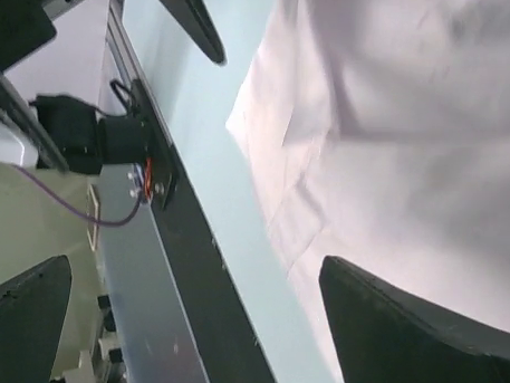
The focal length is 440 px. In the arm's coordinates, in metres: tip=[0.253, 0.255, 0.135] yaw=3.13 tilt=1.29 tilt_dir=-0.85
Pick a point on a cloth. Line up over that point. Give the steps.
Cloth: at (388, 124)
Where the gripper would land: (445, 237)
Gap right in the picture ≈ -0.035 m
Gap up in the picture ≈ 0.054 m
Picture right, in the arm's axes = (cos(yaw), sin(yaw)) = (cos(3.13), sin(3.13)) = (-1.000, 0.012)
Picture up, in the arm's axes = (-sin(yaw), cos(yaw)) = (-0.012, -1.000)
Move = gap right · picture right + gap up · picture up = -0.035 · (-1.000, 0.012) + 0.054 · (-0.012, -1.000) = (0.034, -0.054) m
Goal = tip + move = (0.253, 0.255) + (0.034, -0.054) = (0.287, 0.201) m
Distance to move = √(0.034² + (-0.054)²) = 0.064 m
Lined up before the move (within 0.02 m)? 0.064 ≥ 0.02, so no
